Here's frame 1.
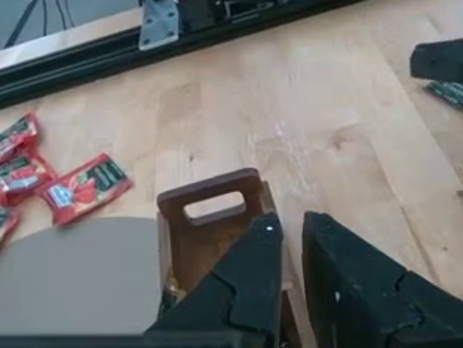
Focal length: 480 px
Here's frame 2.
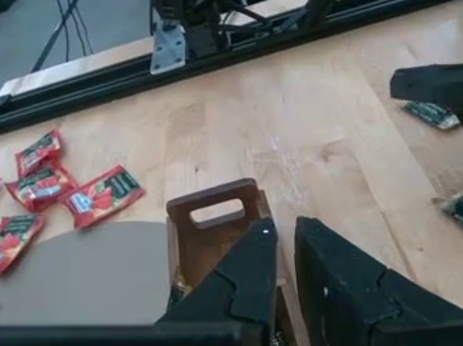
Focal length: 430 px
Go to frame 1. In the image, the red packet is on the left.
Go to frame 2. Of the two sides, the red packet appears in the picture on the left.
